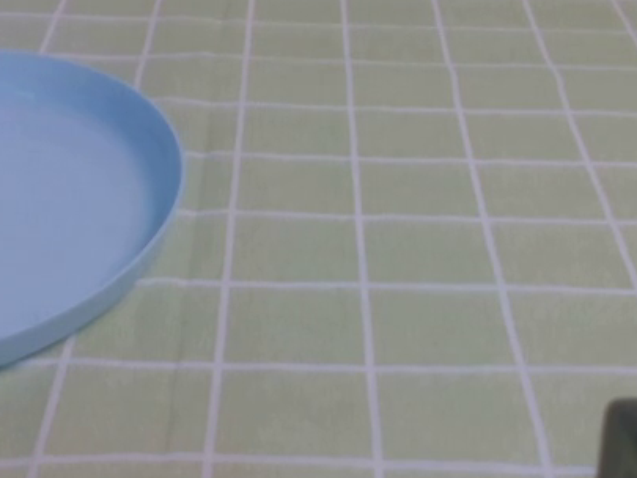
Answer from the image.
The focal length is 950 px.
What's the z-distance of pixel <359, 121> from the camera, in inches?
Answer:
16.7 inches
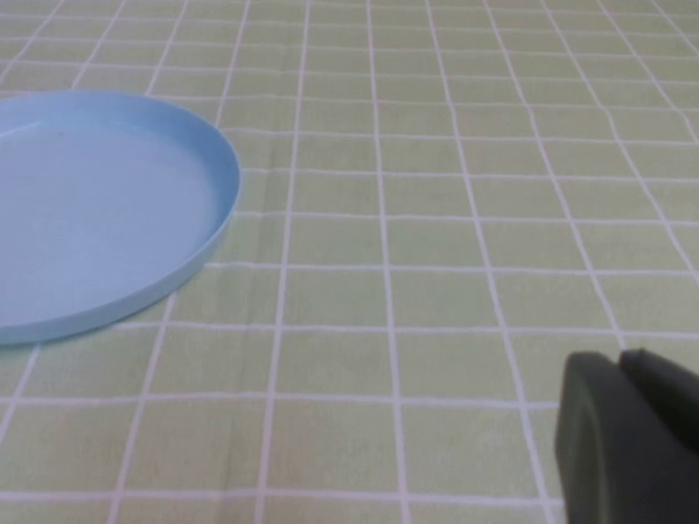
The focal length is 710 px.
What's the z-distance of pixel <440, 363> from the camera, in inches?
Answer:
11.7 inches
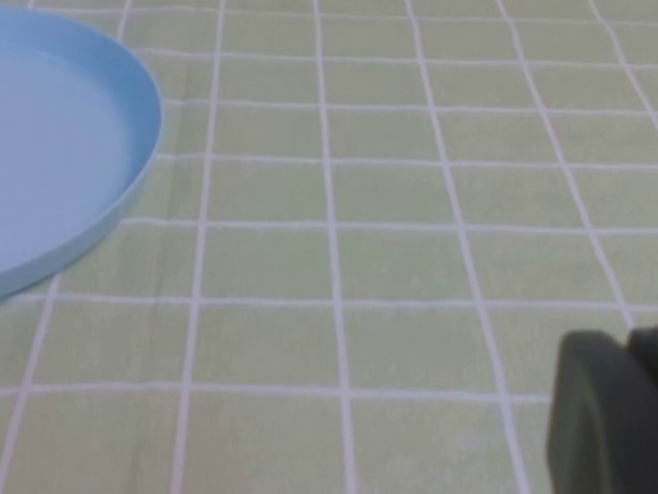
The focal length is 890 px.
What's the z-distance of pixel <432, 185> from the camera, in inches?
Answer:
14.3 inches
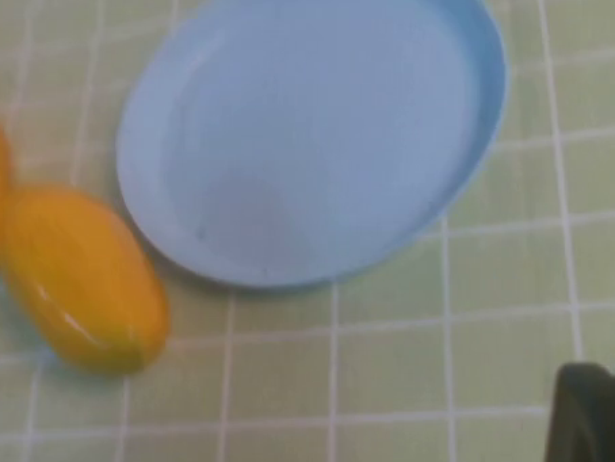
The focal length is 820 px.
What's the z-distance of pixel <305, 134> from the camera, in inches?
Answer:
15.8 inches
